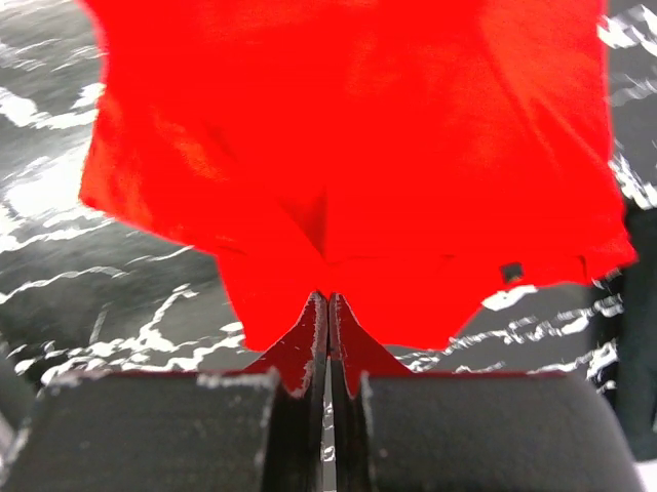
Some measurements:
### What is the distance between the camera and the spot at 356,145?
26.3 centimetres

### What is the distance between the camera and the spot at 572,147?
28.8 centimetres

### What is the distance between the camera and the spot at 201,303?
28.0 centimetres

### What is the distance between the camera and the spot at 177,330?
28.2 centimetres

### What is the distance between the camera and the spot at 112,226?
25.2 centimetres

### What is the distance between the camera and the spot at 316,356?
9.0 centimetres

